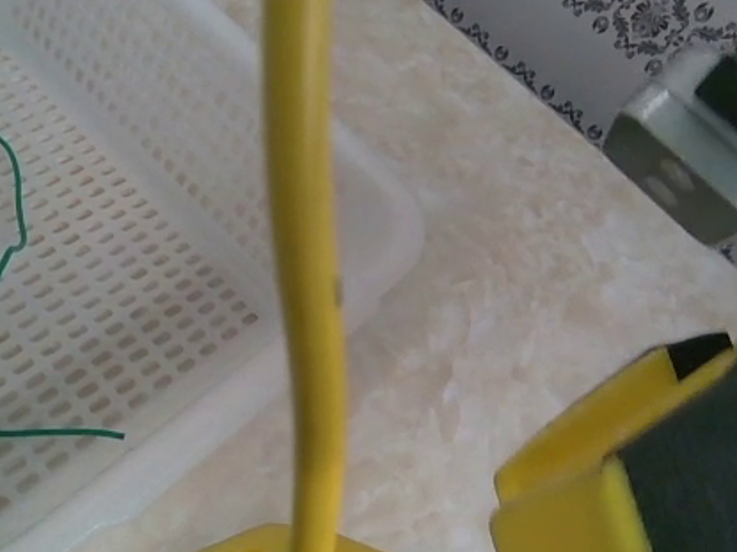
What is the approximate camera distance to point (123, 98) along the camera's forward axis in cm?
39.7

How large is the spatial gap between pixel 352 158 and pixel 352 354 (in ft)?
0.393

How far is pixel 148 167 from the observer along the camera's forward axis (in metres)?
0.403

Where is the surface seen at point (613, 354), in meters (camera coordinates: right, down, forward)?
(0.163, 0.053, 0.485)

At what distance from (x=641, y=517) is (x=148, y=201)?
335 millimetres

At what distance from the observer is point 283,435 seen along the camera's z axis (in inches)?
14.06

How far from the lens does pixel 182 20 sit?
358 millimetres

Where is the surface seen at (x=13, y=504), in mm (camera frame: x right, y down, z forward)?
(-153, 99, 282)

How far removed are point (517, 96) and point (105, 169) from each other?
1.190 feet

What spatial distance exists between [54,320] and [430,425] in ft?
0.692

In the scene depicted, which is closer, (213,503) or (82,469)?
(82,469)

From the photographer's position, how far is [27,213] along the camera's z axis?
36.2cm

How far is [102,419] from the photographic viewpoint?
318mm

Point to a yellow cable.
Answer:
(309,284)

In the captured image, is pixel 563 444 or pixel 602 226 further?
pixel 602 226

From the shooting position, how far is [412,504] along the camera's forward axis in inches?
14.37

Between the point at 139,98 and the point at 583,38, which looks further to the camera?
the point at 583,38

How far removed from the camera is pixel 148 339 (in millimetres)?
350
